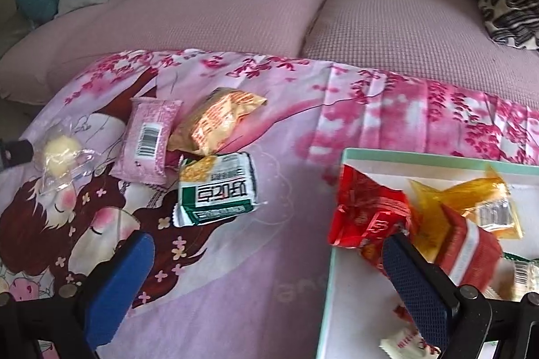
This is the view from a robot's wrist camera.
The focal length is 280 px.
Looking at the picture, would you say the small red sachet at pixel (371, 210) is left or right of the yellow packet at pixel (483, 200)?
Left.
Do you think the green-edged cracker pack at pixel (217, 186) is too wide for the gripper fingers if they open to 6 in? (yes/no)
No.
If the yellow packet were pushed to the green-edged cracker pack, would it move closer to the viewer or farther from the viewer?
Farther.
